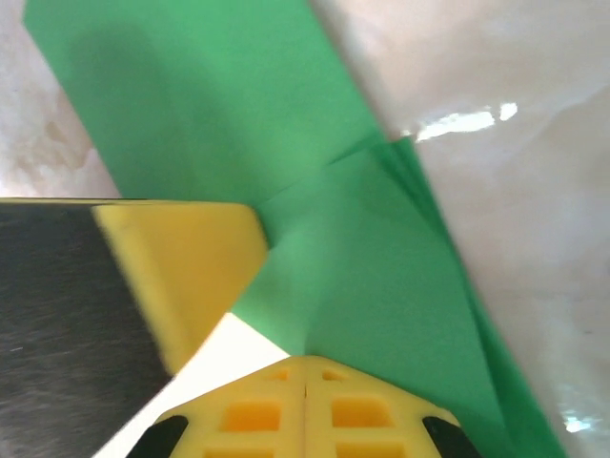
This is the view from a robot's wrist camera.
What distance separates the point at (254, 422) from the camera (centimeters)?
7.2 centimeters
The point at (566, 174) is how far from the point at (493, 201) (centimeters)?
1.2 centimeters
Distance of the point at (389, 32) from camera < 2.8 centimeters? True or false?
false
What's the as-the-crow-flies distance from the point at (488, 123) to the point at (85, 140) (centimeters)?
12.9 centimeters
